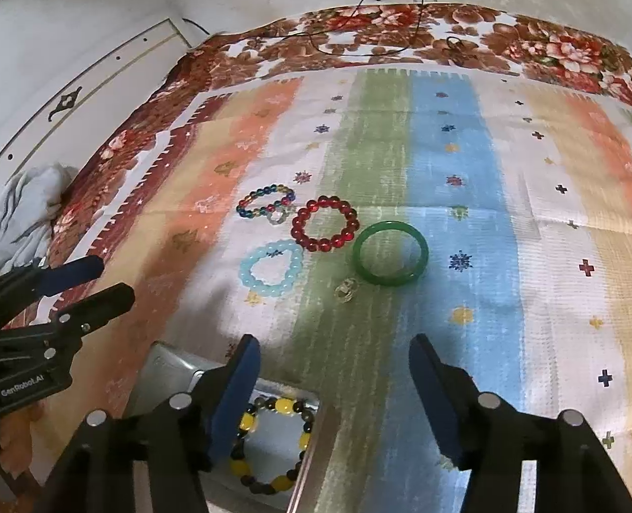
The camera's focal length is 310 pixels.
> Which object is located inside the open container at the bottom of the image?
A black and yellow beaded bracelet
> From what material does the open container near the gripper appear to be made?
Metal
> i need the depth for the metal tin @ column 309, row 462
I'd say 14.2 cm.
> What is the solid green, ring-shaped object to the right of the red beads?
A bangle
